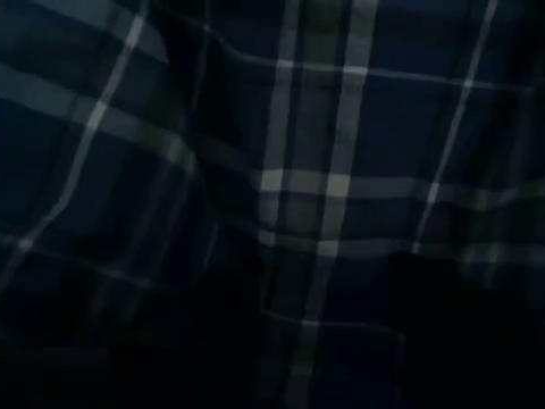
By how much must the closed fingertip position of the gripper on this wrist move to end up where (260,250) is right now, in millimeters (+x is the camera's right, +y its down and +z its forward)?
(-22, -6, 2)

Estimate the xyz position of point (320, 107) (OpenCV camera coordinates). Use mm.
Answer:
(14, -27, 104)

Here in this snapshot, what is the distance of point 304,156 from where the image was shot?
0.11m

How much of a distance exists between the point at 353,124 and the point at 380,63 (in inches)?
0.72

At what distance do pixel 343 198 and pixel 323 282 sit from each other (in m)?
0.03

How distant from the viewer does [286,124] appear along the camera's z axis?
0.347ft

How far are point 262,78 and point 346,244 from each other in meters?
0.05

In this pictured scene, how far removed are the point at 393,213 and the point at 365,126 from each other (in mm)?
26

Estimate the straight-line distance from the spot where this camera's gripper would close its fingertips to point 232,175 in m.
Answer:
0.04

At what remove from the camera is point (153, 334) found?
0.202 ft

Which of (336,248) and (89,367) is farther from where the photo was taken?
(336,248)

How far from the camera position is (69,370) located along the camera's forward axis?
0.04 metres

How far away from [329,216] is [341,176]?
0.01 metres

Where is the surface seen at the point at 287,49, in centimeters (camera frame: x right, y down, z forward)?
(0.4, -4.3, 10.3)

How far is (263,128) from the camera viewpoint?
0.351 ft

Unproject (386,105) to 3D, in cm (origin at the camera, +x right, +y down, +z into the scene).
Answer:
(3.2, -2.8, 10.2)

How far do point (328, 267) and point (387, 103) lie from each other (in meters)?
0.05

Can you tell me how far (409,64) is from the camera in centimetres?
10.0

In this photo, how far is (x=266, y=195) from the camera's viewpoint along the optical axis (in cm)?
10.8

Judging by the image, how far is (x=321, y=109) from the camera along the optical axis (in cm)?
10.4

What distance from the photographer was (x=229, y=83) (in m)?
0.11

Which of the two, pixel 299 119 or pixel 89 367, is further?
pixel 299 119
